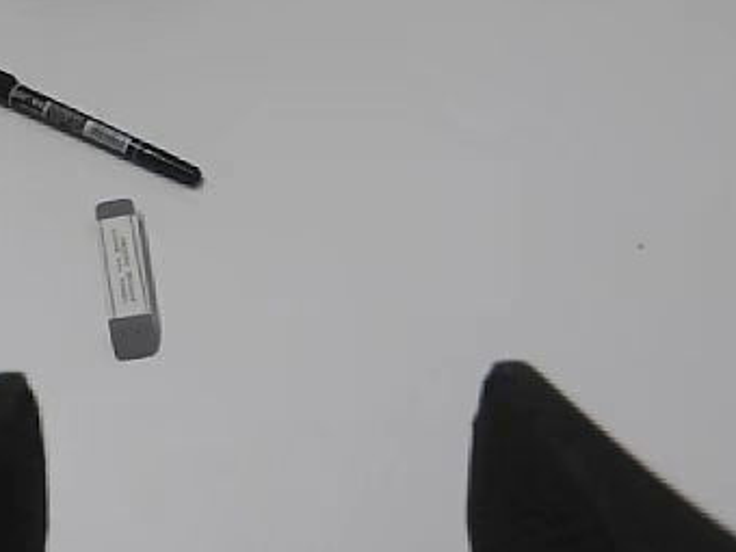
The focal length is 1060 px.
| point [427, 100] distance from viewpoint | 0.455 m. |
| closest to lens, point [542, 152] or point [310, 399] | Point [310, 399]. |
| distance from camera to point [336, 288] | 0.399 m. |
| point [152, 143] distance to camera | 0.433 m. |
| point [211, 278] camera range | 0.399 m. |
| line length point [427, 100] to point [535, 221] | 0.074 m. |
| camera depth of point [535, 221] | 0.423 m. |
